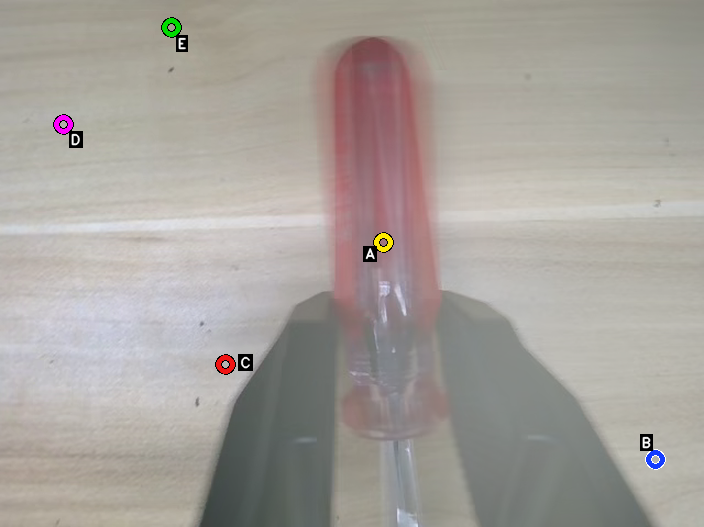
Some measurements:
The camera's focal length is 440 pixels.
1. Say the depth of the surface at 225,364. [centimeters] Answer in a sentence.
The distance from the camera to the surface at 225,364 is 11 centimetres.
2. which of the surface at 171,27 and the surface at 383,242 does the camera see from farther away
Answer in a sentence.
Between the surface at 171,27 and the surface at 383,242, the more distant from the lens is the surface at 171,27.
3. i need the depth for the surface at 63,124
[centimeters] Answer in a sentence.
The distance between the camera and the surface at 63,124 comes out to 12 centimetres.
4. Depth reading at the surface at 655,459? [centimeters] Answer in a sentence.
The surface at 655,459 appears at a camera distance of 10 centimetres.
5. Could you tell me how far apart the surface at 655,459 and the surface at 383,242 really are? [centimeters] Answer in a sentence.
The direct distance between the surface at 655,459 and the surface at 383,242 works out to 8 centimetres.
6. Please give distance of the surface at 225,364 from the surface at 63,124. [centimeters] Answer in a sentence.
The surface at 225,364 and the surface at 63,124 are 8 centimetres apart.
